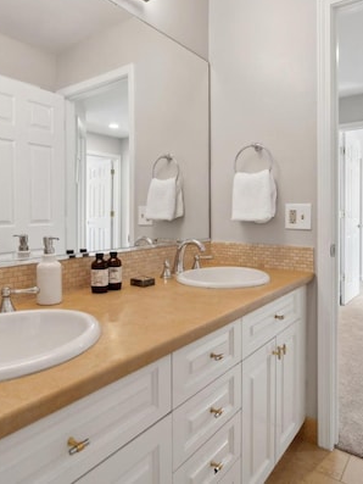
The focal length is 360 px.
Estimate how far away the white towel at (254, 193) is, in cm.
179.7
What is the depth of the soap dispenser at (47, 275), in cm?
111.4
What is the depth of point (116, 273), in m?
1.348
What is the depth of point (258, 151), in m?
1.852
